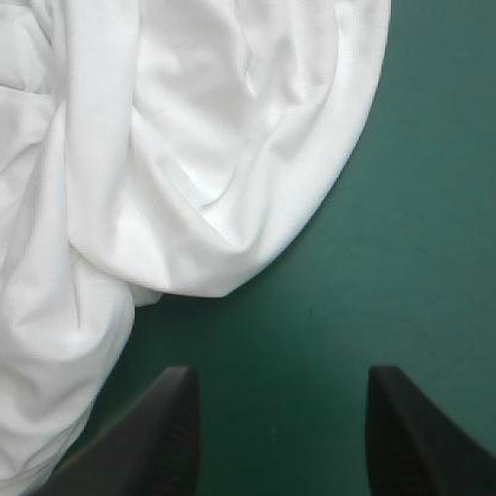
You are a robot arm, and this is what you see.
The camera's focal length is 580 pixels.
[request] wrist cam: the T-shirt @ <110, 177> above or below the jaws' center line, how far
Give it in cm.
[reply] Jog 0.3 centimeters up.
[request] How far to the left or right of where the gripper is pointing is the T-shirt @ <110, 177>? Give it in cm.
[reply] From here, 8.6 centimeters left.
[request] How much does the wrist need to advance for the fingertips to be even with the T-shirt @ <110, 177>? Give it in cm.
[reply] About 19.1 centimeters, forward only.
